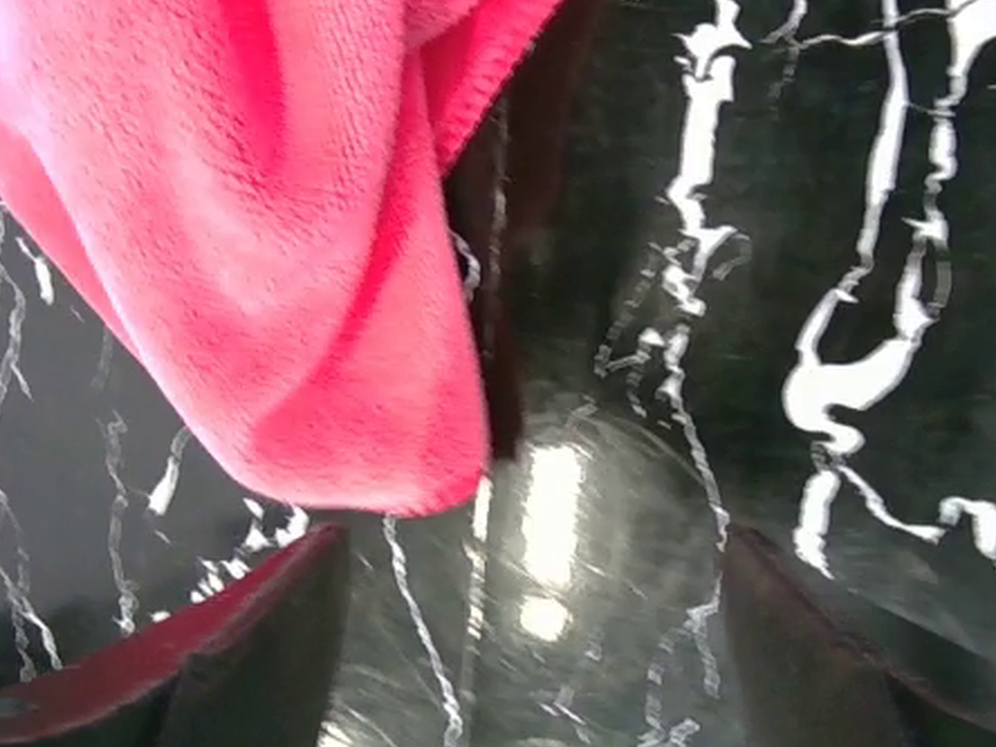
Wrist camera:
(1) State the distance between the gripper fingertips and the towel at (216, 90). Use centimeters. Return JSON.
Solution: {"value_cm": 9.2}
